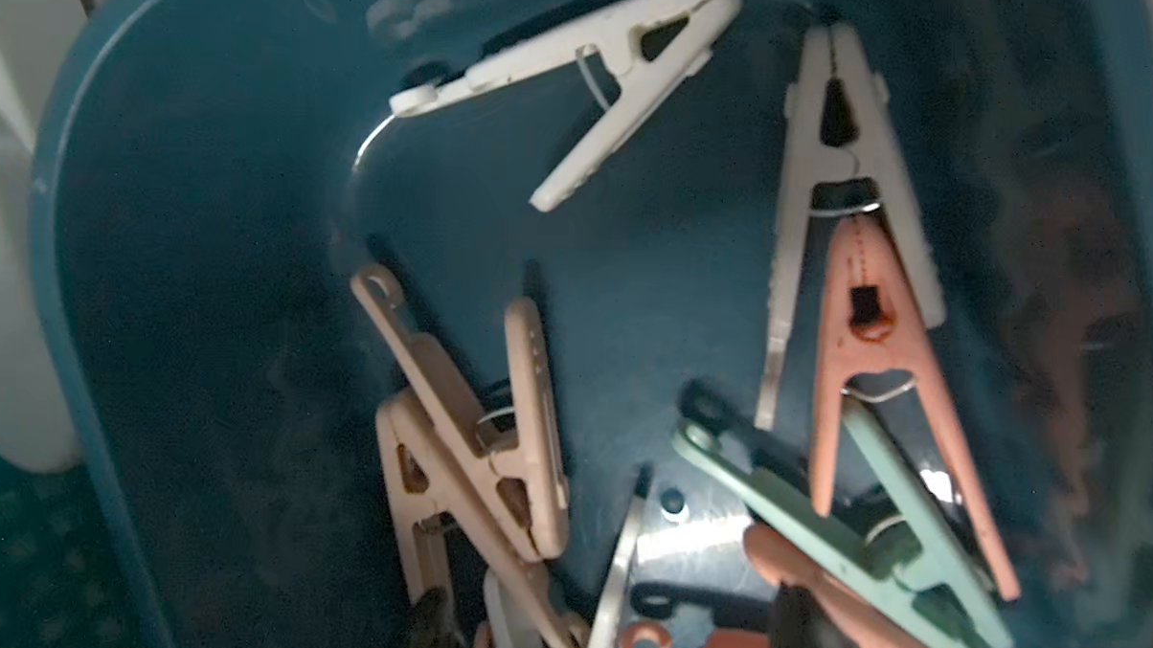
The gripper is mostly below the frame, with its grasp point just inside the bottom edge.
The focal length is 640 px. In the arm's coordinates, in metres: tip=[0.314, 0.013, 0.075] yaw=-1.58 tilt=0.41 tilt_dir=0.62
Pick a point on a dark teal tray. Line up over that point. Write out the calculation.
Dark teal tray: at (66, 196)
Spot straight below the gripper: (664, 451)
Offset right in the image ≈ -0.091 m
Offset up in the image ≈ 0.057 m
Image right, in the arm's axes = (cos(yaw), sin(yaw)) = (cos(-1.58), sin(-1.58)) = (-0.009, -1.000)
Image up, in the arm's axes = (-sin(yaw), cos(yaw)) = (1.000, -0.009)
Move = offset right × image right + offset up × image up = -0.091 × (-0.009, -1.000) + 0.057 × (1.000, -0.009) = (0.058, 0.090) m
Goal = tip + move = (0.314, 0.013) + (0.058, 0.090) = (0.372, 0.103) m
Distance to move = √(0.058² + 0.090²) = 0.107 m
Already lined up (within 0.02 m)? 0.107 ≥ 0.02, so no
